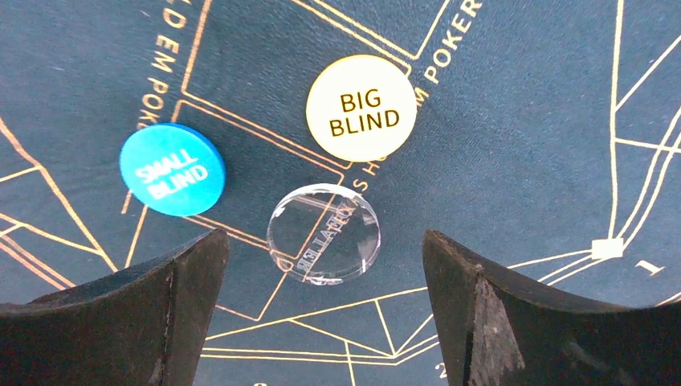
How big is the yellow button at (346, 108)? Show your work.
True size ≈ 5.0 cm
Edges: (307, 108), (416, 108)
Apparent size = 416 − 307 = 109 px
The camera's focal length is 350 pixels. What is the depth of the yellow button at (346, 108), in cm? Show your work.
Distance from the camera = focal length × true size ÷ apparent size = 350 × 5.0 ÷ 109 = 16.1 cm
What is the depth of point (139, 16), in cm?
14.6
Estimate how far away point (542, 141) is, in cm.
17.5
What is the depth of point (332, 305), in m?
0.23
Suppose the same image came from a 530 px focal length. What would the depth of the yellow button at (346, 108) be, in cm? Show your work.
Distance from the camera = focal length × true size ÷ apparent size = 530 × 5.0 ÷ 109 = 24.3 cm
